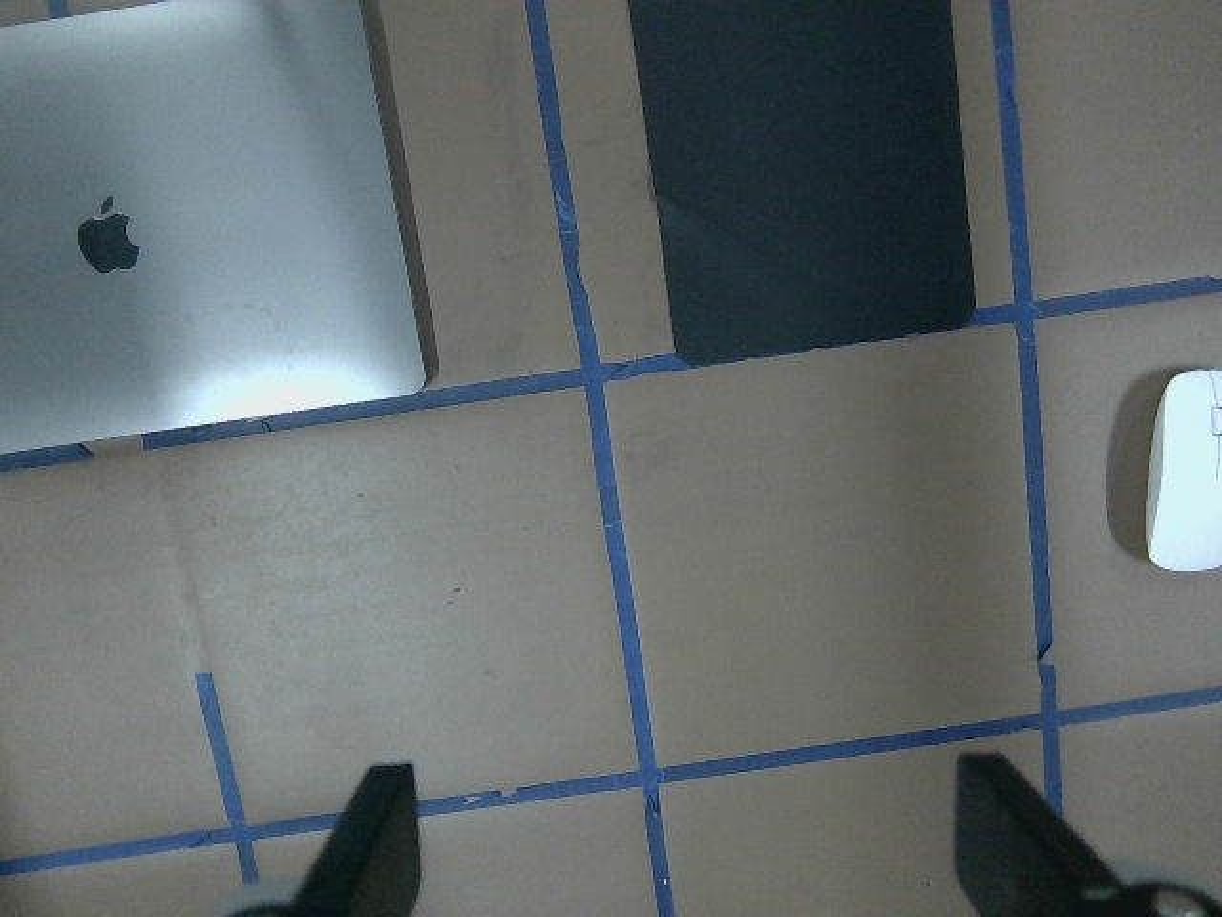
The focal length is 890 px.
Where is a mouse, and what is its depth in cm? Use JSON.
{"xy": [1186, 453], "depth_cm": 47.1}
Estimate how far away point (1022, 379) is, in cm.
48.0
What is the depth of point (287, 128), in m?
0.45
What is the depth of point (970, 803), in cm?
13.9
